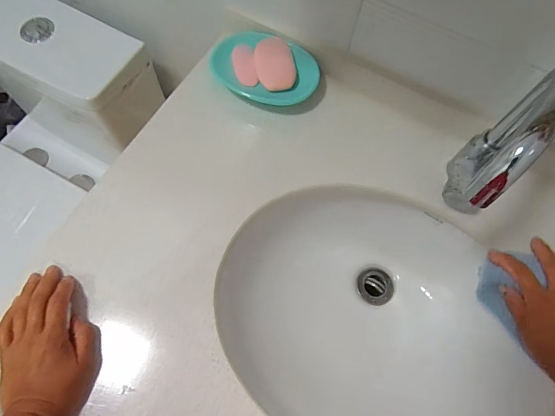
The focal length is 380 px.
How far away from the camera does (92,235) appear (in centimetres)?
45.0

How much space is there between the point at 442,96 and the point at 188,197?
371mm

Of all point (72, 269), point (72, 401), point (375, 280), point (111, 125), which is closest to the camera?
point (72, 401)

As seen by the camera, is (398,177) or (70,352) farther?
(398,177)

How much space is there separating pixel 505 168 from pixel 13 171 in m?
1.043

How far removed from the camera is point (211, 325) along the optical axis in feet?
1.370

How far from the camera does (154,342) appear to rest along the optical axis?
410 millimetres

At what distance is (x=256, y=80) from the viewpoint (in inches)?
20.50

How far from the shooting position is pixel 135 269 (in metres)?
0.444

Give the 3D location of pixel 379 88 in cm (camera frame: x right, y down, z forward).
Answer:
(14.4, -16.9, 53.0)

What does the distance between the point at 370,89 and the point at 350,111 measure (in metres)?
0.041

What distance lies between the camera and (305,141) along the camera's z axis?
1.748 ft

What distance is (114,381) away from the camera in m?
0.390

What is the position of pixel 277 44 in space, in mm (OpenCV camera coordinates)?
(0, -233, 535)

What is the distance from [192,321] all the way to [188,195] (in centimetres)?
16.1

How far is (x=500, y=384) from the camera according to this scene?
47.1cm

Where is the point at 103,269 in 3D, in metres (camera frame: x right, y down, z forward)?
(-0.202, 0.072, 0.435)

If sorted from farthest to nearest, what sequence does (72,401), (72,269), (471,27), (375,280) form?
1. (375,280)
2. (471,27)
3. (72,269)
4. (72,401)

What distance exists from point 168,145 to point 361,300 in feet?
1.231

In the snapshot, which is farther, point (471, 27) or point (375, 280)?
point (375, 280)

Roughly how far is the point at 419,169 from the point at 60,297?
471 millimetres

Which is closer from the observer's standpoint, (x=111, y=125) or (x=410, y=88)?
(x=410, y=88)

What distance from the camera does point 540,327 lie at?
390 millimetres
